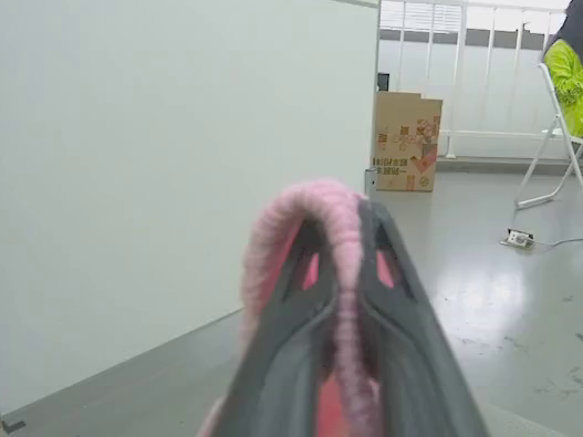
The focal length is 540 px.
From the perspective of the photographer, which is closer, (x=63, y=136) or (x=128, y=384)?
(x=63, y=136)

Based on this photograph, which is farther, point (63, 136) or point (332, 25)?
point (332, 25)

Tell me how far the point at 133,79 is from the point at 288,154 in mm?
486

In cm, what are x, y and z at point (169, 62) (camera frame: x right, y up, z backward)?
(-24.3, 31.5, -108.2)

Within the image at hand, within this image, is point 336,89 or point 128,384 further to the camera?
point 336,89

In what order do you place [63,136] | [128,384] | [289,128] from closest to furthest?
[63,136]
[128,384]
[289,128]

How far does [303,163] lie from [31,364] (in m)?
0.781

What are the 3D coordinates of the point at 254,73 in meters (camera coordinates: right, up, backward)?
(-0.086, 0.342, -1.256)

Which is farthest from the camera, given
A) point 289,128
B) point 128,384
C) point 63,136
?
point 289,128

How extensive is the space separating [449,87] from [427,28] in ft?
1.344

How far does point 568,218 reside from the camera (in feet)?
8.917

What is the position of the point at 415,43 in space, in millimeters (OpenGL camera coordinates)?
(785, 1120, -3349)

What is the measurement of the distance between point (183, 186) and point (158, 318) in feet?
0.990

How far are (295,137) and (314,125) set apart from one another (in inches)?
3.00

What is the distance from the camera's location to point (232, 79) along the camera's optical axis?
1.210 metres

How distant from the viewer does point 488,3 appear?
3.274m

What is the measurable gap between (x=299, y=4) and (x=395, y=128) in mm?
1708

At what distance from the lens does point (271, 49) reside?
127.2cm

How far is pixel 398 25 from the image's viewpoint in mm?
3315

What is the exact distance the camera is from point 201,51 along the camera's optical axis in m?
1.131

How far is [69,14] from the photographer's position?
0.914m

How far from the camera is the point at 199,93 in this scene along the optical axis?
1.156 metres

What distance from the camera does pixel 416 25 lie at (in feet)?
10.865
